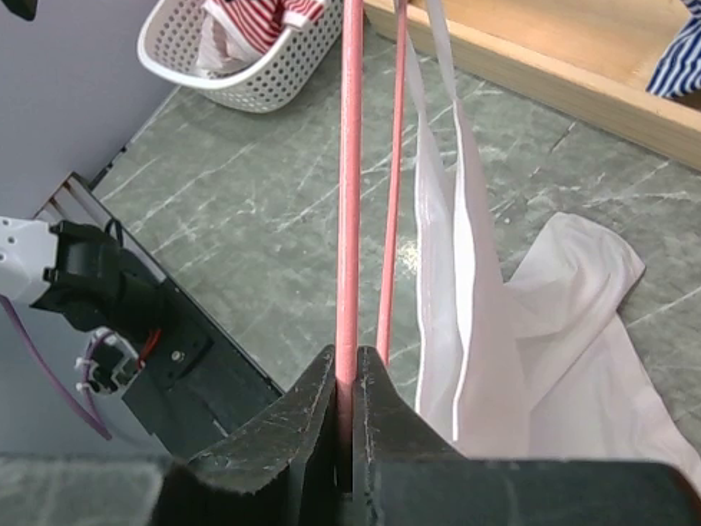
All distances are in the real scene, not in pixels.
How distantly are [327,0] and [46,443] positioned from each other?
1.906ft

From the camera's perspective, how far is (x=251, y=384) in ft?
1.818

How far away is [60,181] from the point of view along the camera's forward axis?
2.669 ft

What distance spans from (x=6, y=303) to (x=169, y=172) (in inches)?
11.18

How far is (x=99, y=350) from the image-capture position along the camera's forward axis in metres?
0.650

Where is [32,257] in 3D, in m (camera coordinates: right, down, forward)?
(-0.277, -0.005, 0.496)

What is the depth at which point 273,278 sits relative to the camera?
1.960ft

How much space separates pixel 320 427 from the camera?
0.292ft

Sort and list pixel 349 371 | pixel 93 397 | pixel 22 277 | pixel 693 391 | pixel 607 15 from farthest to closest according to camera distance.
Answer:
pixel 93 397
pixel 607 15
pixel 22 277
pixel 693 391
pixel 349 371

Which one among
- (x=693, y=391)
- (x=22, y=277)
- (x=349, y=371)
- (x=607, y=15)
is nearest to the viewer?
(x=349, y=371)

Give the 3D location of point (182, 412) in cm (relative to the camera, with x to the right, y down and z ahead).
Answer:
(-17.1, 15.2, 57.1)

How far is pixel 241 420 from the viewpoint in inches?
21.27

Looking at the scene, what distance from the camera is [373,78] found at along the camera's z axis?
65.1cm

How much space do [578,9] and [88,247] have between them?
0.534 meters

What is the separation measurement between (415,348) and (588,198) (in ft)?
0.664

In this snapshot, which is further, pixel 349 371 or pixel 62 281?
pixel 62 281

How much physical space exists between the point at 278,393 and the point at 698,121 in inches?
16.76

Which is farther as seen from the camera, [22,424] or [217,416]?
[22,424]

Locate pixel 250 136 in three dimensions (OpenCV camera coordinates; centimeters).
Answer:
(-12.2, -15.3, 69.8)

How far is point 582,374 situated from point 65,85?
71.7 centimetres

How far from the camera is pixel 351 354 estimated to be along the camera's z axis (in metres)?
0.126

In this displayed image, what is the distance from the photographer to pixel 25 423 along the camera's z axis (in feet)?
2.161

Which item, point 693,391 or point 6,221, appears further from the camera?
point 6,221
